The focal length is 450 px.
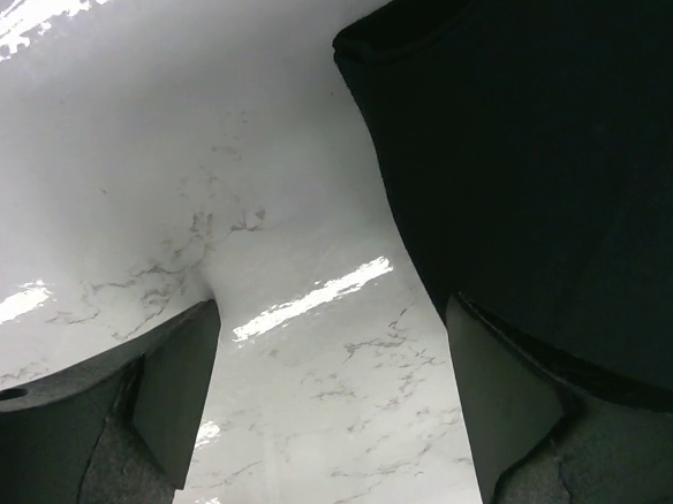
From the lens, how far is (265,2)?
10.2cm

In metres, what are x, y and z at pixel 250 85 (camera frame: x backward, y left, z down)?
(-0.112, 0.021, -0.041)

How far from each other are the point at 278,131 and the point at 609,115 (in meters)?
0.098

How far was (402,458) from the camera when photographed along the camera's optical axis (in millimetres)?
234

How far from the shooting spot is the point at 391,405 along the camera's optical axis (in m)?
0.204

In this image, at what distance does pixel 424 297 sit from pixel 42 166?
12.6 centimetres

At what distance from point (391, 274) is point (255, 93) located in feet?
0.250

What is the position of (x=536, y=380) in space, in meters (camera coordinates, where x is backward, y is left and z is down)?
(-0.082, -0.037, 0.024)

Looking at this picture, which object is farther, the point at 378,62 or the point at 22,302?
the point at 22,302

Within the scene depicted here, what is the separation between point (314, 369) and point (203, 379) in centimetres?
5.7

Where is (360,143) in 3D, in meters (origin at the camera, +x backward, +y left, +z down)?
(-0.127, -0.007, -0.031)

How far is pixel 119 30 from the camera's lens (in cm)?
9.9

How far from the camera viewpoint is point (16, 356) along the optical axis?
0.146 metres

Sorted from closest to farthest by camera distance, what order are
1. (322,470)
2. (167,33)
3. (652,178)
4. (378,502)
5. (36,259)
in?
1. (167,33)
2. (36,259)
3. (652,178)
4. (322,470)
5. (378,502)

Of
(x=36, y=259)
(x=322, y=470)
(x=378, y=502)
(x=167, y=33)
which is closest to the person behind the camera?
(x=167, y=33)

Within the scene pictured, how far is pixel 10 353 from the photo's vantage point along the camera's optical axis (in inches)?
5.69

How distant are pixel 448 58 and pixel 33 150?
0.106 meters

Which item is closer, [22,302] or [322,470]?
[22,302]

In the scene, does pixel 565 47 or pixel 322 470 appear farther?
pixel 322 470

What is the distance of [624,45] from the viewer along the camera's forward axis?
12.2 centimetres

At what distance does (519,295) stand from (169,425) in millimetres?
128

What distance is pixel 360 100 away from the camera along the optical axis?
0.387ft

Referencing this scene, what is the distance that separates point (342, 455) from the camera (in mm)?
220
